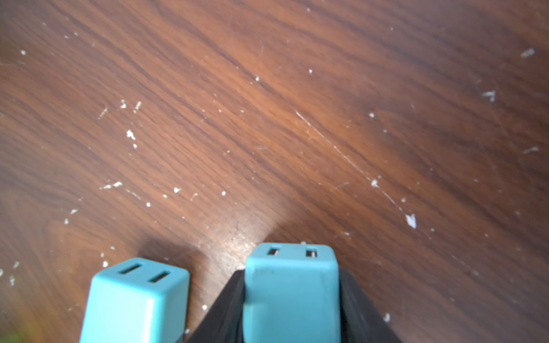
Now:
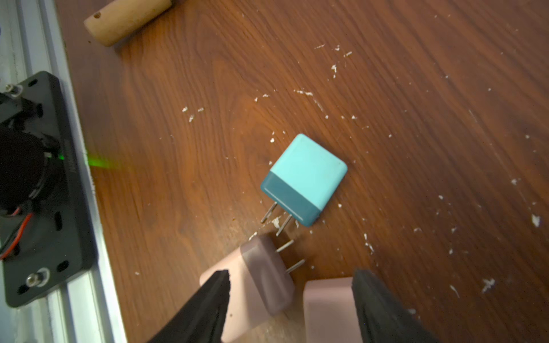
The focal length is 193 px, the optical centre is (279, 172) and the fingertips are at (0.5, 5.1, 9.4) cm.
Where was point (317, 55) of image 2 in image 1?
[105, 127]
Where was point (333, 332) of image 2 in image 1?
out of view
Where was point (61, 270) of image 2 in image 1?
out of view
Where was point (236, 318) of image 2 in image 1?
out of view
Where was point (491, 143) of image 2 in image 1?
[335, 145]
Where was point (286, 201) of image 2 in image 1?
out of view
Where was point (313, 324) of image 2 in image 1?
out of view
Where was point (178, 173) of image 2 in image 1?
out of view
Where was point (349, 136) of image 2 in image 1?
[182, 217]
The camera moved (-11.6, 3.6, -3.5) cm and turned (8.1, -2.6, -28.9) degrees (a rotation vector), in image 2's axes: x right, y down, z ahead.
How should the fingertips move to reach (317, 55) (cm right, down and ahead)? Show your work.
In image 1: (105, 127)
Lens distortion: small
With the camera's turn undone = (105, 127) rotated by (-8.1, 2.6, 28.9) degrees = (161, 86)
Shift in x = 161 − 317 = -156 px
Pixels from centre = 161 − 279 = -118 px
Depth = (focal length × move right − pixels from centre × move ahead) / shift = (193 × (-11.6) − (-118) × (-3.5)) / (-156) = (-2238.8 − 413) / (-156) = -2651.8 / (-156) = 17.0 cm
Right of the camera ≈ 3.3 cm
Down from the camera ≈ -9.6 cm
Offset = (right, down, depth) − fingertips = (3.3, -9.6, 17.0) − (0.5, 5.1, 9.4) = (2.8, -14.7, 7.6) cm
Between the fingers? no
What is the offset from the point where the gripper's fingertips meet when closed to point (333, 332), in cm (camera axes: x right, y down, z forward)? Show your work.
In image 1: out of view, so can't triangulate
Depth ≈ 10.1 cm
Right of the camera ≈ 2.8 cm
Down from the camera ≈ 7.9 cm
Offset = (right, down, depth) − fingertips = (2.8, 7.9, 10.1) − (0.5, 5.1, 9.4) = (2.3, 2.8, 0.7) cm
Between the fingers? no
